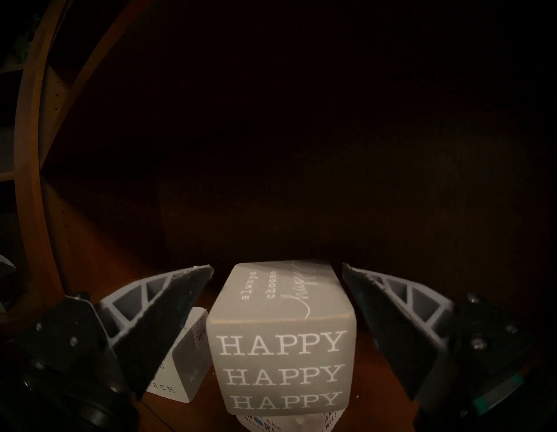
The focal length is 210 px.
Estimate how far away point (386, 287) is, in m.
0.076
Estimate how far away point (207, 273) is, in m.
0.107
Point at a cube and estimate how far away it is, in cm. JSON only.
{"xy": [281, 323], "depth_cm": 9.9}
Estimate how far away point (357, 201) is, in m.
0.298
